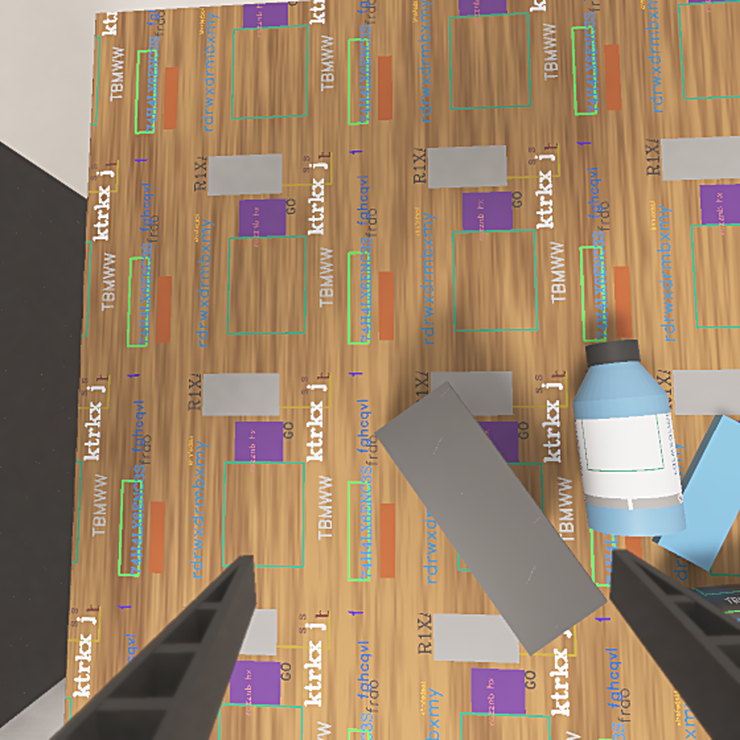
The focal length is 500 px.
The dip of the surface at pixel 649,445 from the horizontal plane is 6°.
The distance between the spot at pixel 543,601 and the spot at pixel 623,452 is 104 millimeters.
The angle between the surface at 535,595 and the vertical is 90°.
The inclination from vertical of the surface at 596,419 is 38°.
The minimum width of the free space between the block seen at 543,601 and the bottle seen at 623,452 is 26 millimeters.
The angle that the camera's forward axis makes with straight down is 6°.
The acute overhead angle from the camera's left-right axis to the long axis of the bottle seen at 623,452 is 85°.
